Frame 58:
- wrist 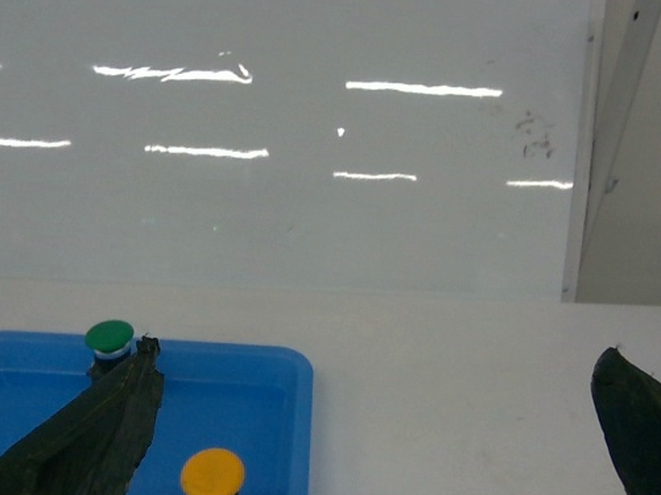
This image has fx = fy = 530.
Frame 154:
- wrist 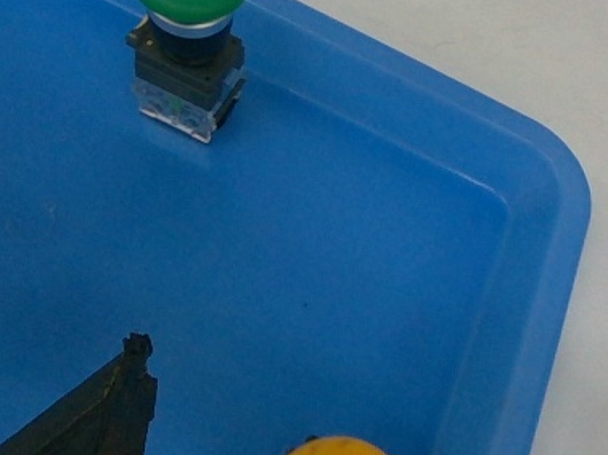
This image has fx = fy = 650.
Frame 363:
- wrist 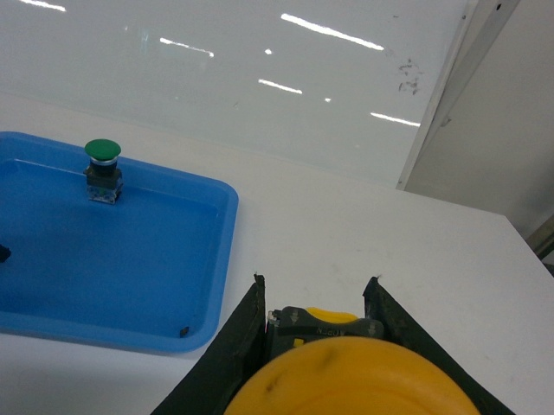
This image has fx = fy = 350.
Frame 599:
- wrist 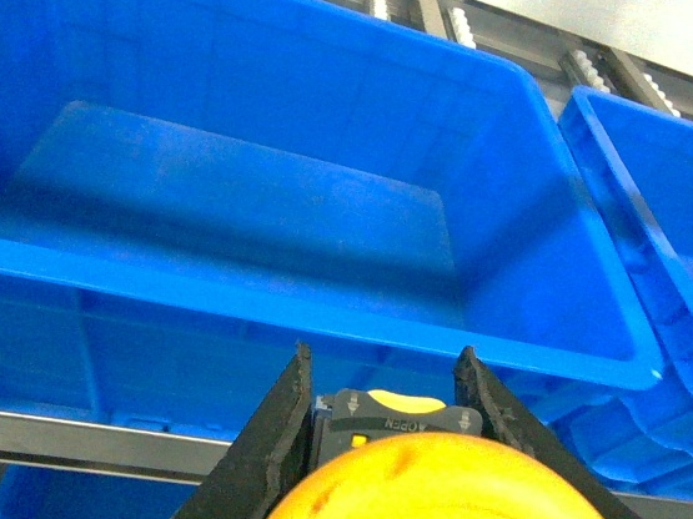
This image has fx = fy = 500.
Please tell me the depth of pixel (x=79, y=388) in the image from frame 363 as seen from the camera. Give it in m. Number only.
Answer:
0.283
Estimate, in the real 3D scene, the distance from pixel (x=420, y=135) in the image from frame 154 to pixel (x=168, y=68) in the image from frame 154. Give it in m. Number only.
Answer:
0.110
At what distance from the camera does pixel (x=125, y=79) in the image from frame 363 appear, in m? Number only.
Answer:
0.581
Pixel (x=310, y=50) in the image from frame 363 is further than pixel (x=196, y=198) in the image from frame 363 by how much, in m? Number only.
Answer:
0.103
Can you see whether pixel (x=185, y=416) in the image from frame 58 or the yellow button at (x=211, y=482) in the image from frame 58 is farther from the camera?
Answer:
pixel (x=185, y=416) in the image from frame 58
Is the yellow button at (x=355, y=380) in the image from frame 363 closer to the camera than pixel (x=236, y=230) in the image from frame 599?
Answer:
yes
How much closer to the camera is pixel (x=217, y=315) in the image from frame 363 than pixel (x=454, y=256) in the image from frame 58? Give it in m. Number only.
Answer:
0.334
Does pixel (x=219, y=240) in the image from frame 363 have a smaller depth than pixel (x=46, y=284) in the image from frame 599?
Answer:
no
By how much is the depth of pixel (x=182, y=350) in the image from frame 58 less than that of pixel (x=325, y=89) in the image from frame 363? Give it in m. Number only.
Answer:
0.135
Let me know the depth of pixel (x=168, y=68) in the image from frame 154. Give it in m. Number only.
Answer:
0.237
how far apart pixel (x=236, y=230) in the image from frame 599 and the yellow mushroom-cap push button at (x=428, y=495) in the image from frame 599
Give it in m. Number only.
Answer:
0.402
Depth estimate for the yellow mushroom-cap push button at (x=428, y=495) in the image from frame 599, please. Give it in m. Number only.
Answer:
0.060
